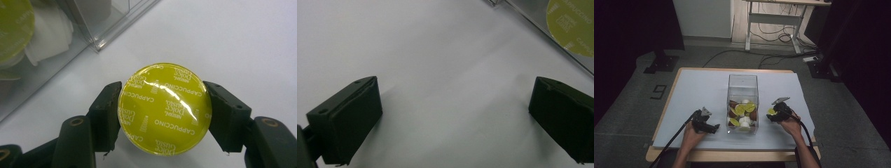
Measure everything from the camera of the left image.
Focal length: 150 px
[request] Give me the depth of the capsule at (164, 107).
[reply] 7.3 centimeters
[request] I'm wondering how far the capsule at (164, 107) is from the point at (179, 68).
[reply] 2.2 centimeters
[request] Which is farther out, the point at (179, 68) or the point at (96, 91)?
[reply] the point at (96, 91)
